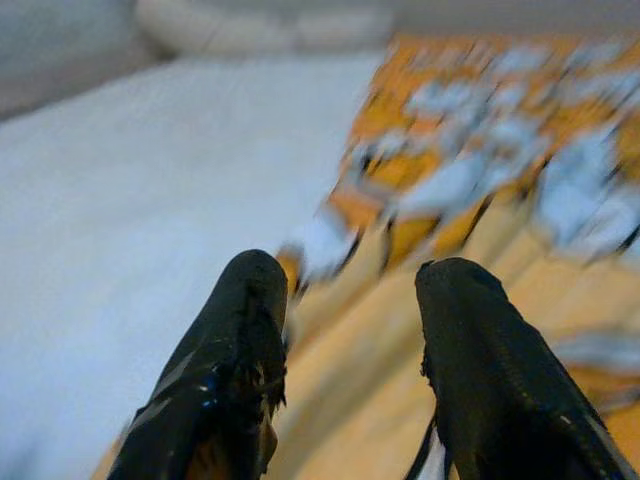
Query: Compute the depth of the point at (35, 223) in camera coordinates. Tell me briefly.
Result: About 44.9 centimeters from the camera.
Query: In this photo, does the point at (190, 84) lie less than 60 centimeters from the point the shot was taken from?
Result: No
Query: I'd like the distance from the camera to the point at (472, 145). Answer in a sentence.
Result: I'd say 46.8 centimeters.
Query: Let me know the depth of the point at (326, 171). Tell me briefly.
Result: Close to 48.3 centimeters.
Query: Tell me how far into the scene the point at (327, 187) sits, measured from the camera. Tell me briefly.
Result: Maybe 45.2 centimeters.
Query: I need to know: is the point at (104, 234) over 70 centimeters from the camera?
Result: No
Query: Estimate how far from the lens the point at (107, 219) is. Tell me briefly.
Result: Maybe 44.2 centimeters.
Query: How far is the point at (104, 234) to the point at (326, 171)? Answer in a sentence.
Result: My estimate is 25.1 centimeters.
